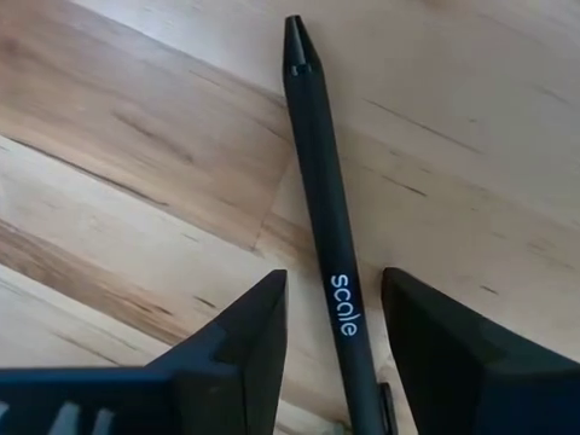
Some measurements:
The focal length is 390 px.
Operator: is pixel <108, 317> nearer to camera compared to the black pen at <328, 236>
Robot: no
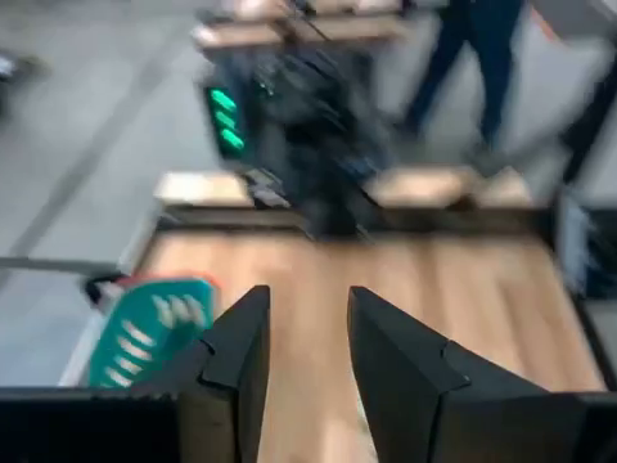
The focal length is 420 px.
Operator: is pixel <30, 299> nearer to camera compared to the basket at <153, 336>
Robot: no
